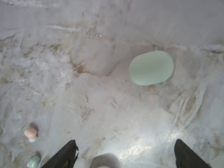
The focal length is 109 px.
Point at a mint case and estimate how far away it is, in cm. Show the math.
Position in the image: (151, 68)
Opposite edges: (129, 73), (173, 62)
Span in the image = √((173 − 129)² + (73 − 62)²) = 45 px
Physical span ≈ 6.0 cm
Distance from the camera = focal length × physical span / span in the image = 109 × 6.0 / 45 = 14.5 cm
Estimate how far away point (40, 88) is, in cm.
20.8
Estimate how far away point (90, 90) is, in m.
0.19
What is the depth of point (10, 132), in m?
0.23
